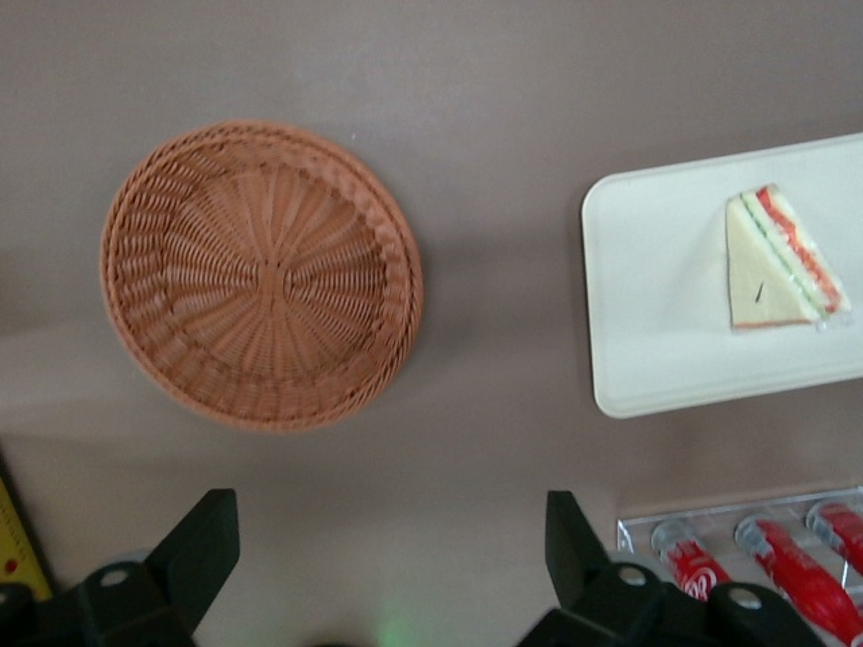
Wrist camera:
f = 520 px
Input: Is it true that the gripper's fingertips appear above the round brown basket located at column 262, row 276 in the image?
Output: No.
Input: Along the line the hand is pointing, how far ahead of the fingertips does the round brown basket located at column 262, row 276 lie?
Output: 36.4 centimeters.
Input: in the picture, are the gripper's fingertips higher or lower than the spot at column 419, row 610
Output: The gripper's fingertips are higher in the picture.
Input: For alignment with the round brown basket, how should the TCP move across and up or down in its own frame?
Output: Correction is 15.6 centimeters left and 4.6 centimeters up.
